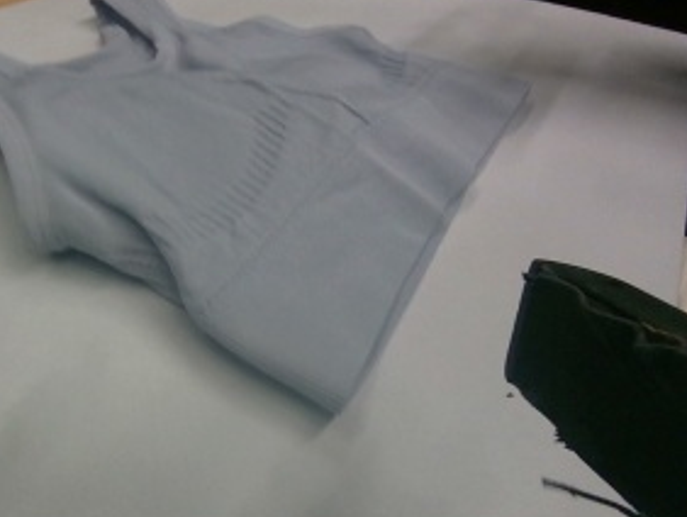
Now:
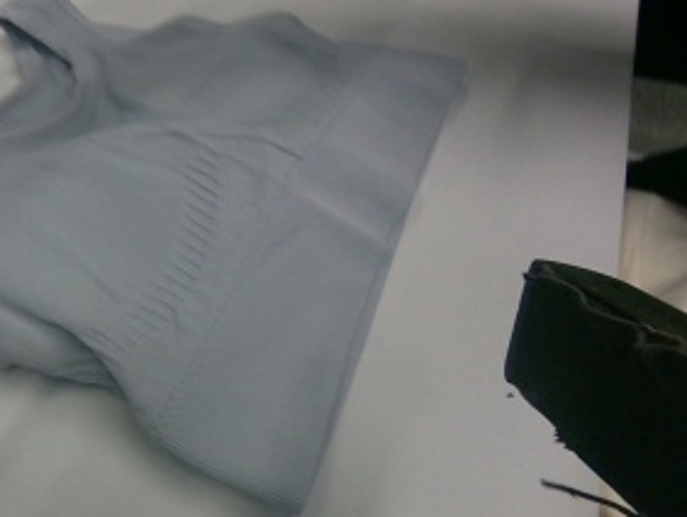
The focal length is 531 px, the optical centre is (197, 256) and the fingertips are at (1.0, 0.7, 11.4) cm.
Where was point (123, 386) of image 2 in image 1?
[174, 271]
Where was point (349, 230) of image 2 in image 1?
[407, 195]
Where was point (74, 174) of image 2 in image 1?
[151, 102]
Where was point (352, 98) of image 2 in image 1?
[417, 97]
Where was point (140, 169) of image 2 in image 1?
[214, 104]
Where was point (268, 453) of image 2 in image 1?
[311, 355]
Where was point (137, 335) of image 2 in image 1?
[195, 233]
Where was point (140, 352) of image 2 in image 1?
[195, 246]
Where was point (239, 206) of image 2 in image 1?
[305, 149]
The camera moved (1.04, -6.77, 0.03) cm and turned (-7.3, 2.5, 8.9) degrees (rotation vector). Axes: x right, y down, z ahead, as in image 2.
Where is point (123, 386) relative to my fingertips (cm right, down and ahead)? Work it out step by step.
Match in image 1: (174, 271)
Lens distortion: small
With the camera's turn undone = (174, 271) rotated by (7.3, -2.5, -8.9) degrees = (148, 209)
Parallax in y = 209 − 386 = -177 px
Pixels from centre = 209 − 256 = -47 px
Depth = (focal length × move down − pixels from centre × move ahead) ÷ parallax = (531 × (-6.77) − (-47) × 0.03) ÷ (-177) = (-3594.87 − (-1.41)) ÷ (-177) = -3593.46 ÷ (-177) = 20.3 cm
Right of the camera = (x − centre x) × depth ÷ focal length = (123 − 197) × 20.3 ÷ 531 = -2.8 cm
Down from the camera = (y − centre y) × depth ÷ focal length = (386 − 256) × 20.3 ÷ 531 = 5.0 cm
Offset = (right, down, depth) − fingertips = (-2.8, 5.0, 20.3) − (1.0, 0.7, 11.4) = (-3.8, 4.3, 8.9) cm
Would the fingertips close on that exact spot? no
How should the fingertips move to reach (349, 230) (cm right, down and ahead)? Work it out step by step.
Match in image 1: (407, 195)
Lens distortion: small
With the camera's turn undone = (407, 195) rotated by (7.3, -2.5, -8.9) degrees = (369, 96)
Parallax in y = 96 − 230 = -134 px
Pixels from centre = 96 − 256 = -160 px
Depth = (focal length × move down − pixels from centre × move ahead) ÷ parallax = (531 × (-6.77) − (-160) × 0.03) ÷ (-134) = (-3594.87 − (-4.8)) ÷ (-134) = -3590.07 ÷ (-134) = 26.8 cm
Right of the camera = (x − centre x) × depth ÷ focal length = (349 − 197) × 26.8 ÷ 531 = 7.7 cm
Down from the camera = (y − centre y) × depth ÷ focal length = (230 − 256) × 26.8 ÷ 531 = -1.3 cm
Offset = (right, down, depth) − fingertips = (7.7, -1.3, 26.8) − (1.0, 0.7, 11.4) = (6.7, -2.0, 15.4) cm
Would the fingertips close on that exact spot? no
